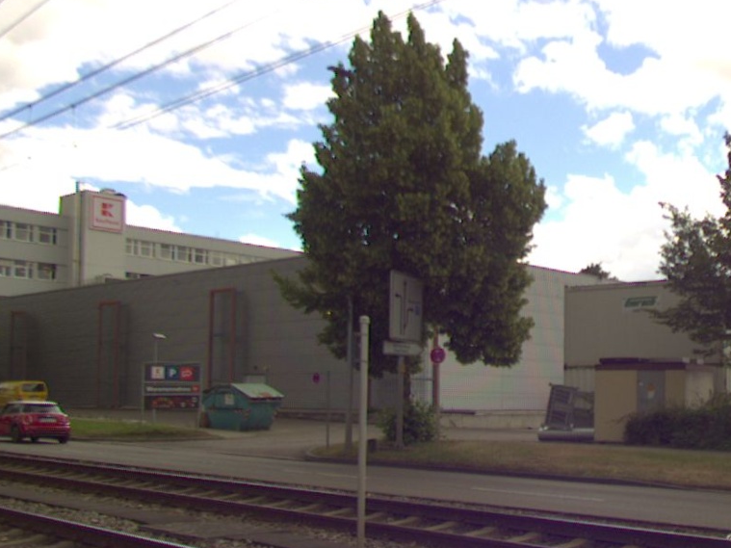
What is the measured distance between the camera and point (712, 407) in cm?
2793

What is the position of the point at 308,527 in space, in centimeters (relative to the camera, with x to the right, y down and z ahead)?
(-59, 264, 1050)

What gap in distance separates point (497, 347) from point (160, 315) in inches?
1850

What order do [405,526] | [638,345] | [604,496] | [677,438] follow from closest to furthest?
[405,526]
[604,496]
[677,438]
[638,345]

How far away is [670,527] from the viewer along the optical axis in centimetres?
1091

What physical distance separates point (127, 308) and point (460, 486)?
57.9 metres

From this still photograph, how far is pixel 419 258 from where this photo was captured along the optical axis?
25162 mm

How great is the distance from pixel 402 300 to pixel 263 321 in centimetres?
3620

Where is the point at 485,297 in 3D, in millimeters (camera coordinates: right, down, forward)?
(3298, 592, 26169)

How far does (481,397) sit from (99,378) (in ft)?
106

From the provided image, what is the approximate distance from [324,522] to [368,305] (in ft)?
54.4

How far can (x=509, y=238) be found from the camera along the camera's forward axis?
86.5 ft

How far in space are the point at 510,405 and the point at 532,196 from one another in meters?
32.0

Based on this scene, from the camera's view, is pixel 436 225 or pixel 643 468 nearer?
pixel 643 468

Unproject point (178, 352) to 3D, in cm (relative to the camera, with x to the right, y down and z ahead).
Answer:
(-1208, 523, 6813)

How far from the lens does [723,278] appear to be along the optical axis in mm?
20944

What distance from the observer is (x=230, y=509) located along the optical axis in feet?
44.9

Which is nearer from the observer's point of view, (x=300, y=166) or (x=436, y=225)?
(x=436, y=225)

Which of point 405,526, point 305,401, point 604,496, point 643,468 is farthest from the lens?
point 305,401

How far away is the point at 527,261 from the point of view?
1038 inches

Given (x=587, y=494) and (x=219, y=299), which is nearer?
(x=587, y=494)

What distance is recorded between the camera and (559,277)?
199 feet

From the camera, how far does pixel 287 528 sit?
10785mm
